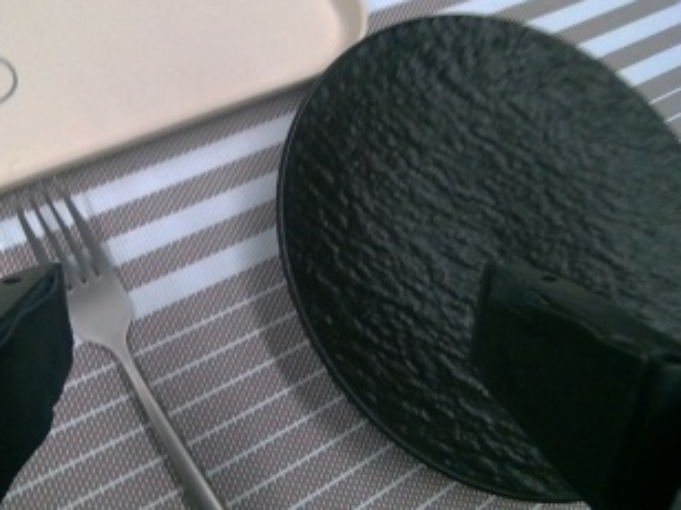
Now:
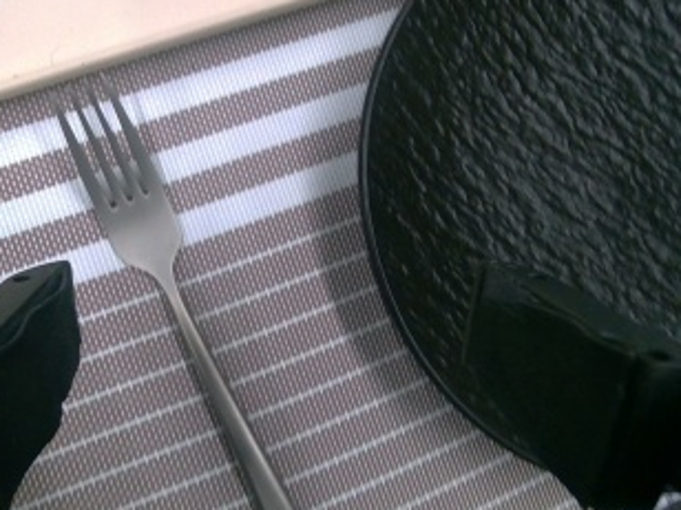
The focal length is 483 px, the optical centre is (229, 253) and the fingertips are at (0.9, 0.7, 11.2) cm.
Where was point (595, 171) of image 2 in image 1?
[477, 225]
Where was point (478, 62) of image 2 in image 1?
[367, 147]
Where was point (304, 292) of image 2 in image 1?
[246, 351]
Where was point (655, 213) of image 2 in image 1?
[532, 254]
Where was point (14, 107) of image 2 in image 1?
out of view
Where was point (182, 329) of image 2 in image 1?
[138, 395]
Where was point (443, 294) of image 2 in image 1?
[366, 339]
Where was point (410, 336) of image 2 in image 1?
[342, 380]
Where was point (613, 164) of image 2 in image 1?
[490, 218]
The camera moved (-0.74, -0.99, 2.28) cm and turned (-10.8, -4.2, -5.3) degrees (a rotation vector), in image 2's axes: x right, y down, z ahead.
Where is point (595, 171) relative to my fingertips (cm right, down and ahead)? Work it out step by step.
Match in image 1: (477, 225)
Lens distortion: small
Without the rotation = (477, 225) rotated by (10.8, 4.2, 5.3) degrees = (537, 155)
Parallax in x = 537 - 595 = -58 px
Pixels from centre = 537 - 229 = 308 px
Depth = (focal length * move right - pixels from centre * move ahead) / parallax = (483 * (-0.74) - 308 * 2.28) / (-58) = (-357.42 - 702.24) / (-58) = -1059.66 / (-58) = 18.3 cm
Right of the camera: about 14.1 cm
Down from the camera: about -3.2 cm
Offset = (right, down, depth) - fingertips = (14.1, -3.2, 18.3) - (0.9, 0.7, 11.2) = (13.2, -3.9, 7.1) cm
Between the fingers? no
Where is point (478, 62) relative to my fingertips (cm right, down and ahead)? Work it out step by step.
Match in image 1: (367, 147)
Lens distortion: small
Without the rotation = (367, 147) rotated by (10.8, 4.2, 5.3) degrees = (431, 59)
Parallax in x = 431 - 478 = -47 px
Pixels from centre = 431 - 229 = 202 px
Depth = (focal length * move right - pixels from centre * move ahead) / parallax = (483 * (-0.74) - 202 * 2.28) / (-47) = (-357.42 - 460.56) / (-47) = -817.98 / (-47) = 17.4 cm
Right of the camera: about 9.1 cm
Down from the camera: about -7.0 cm
Offset = (right, down, depth) - fingertips = (9.1, -7.0, 17.4) - (0.9, 0.7, 11.2) = (8.2, -7.7, 6.2) cm
Between the fingers? no
